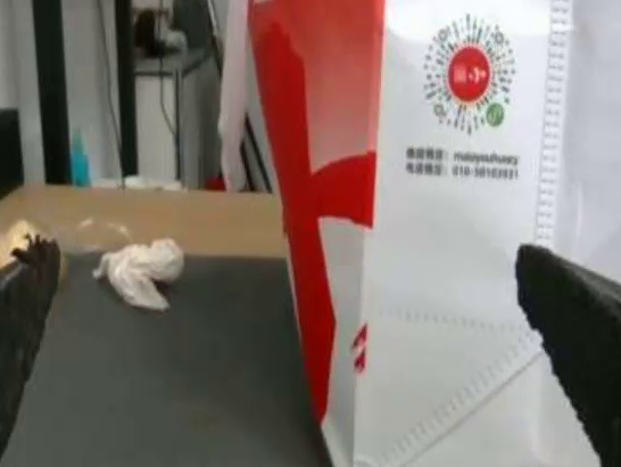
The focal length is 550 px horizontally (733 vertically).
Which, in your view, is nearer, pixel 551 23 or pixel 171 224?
pixel 551 23

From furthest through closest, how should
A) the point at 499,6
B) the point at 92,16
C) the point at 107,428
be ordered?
the point at 92,16
the point at 107,428
the point at 499,6

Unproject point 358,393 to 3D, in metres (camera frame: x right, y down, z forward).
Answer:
(0.028, 0.071, 0.326)

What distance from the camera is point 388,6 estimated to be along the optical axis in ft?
0.98

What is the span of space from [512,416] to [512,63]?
146 millimetres

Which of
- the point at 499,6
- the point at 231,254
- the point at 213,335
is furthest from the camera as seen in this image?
the point at 231,254

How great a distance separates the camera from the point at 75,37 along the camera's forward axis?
1303 mm

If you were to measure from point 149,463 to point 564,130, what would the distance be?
0.946 feet

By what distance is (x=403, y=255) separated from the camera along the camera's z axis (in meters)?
0.31

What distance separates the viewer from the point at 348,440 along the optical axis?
1.101ft

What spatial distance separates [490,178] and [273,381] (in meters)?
0.22

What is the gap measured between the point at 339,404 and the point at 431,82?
5.93 inches

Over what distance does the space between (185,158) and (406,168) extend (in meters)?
1.92

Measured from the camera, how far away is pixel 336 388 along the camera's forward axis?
1.121 feet

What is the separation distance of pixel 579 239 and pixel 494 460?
0.344 feet

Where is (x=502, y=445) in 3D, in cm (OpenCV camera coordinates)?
(10.9, 9.2, 32.8)

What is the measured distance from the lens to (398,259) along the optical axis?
1.023 ft

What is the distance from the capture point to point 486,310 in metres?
0.31

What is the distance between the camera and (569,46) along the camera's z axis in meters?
0.30

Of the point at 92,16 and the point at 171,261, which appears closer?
the point at 171,261

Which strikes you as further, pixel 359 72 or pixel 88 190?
pixel 88 190

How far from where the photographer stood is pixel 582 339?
106 mm

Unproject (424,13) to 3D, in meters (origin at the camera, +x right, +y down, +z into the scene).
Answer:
(0.058, -0.086, 0.298)
